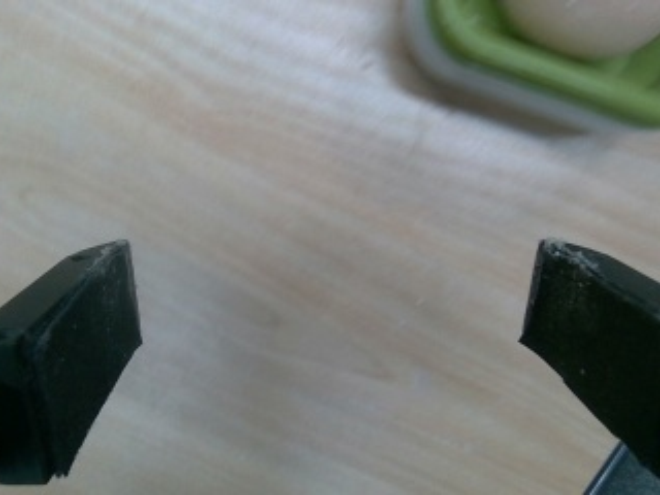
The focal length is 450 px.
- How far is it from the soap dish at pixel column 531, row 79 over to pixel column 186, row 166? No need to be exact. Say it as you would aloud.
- Eleven centimetres.
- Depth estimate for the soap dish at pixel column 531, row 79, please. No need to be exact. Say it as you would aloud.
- Thirteen centimetres.
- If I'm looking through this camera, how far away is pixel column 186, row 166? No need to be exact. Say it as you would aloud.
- Fifteen centimetres.
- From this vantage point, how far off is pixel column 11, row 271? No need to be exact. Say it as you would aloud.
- Sixteen centimetres.
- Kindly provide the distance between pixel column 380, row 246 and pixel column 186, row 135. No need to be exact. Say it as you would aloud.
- Eight centimetres.
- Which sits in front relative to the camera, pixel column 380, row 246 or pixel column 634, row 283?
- Pixel column 634, row 283.
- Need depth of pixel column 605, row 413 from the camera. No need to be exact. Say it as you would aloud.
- Eight centimetres.
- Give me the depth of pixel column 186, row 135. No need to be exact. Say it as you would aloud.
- Fifteen centimetres.
